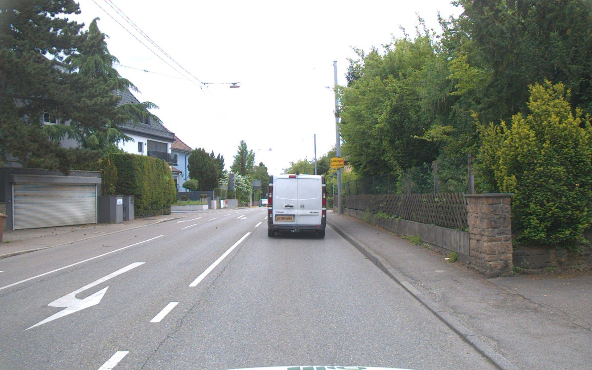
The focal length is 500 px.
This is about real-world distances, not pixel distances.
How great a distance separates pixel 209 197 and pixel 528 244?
51049 mm

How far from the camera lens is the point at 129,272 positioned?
30.0 ft

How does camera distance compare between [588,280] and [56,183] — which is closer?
[588,280]

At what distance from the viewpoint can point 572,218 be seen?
850 cm

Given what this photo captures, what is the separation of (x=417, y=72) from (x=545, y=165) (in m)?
10.1

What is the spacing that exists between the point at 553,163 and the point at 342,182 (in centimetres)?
2392

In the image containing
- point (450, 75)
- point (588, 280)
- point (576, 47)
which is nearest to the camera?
point (588, 280)

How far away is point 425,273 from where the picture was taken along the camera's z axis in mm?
8635

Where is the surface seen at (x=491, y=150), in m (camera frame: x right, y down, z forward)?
(3.55, -0.56, 9.26)

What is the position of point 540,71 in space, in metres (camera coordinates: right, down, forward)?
(4.62, -2.03, 9.58)

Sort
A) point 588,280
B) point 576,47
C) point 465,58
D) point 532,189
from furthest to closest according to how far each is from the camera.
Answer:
1. point 465,58
2. point 576,47
3. point 532,189
4. point 588,280

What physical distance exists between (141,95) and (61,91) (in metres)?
12.0

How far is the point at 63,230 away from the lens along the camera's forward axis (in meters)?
22.1

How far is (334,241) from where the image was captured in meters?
14.7

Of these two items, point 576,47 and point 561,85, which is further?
point 576,47

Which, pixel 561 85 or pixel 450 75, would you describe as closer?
pixel 561 85

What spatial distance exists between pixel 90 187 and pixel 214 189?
39792mm

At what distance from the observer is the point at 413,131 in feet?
49.4

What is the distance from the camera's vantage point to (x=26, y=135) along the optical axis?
63.3ft

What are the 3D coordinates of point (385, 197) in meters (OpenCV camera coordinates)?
(2.85, 0.50, 16.85)

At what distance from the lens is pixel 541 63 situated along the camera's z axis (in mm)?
9475

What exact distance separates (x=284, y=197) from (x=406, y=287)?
743 cm

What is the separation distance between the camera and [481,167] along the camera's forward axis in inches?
386
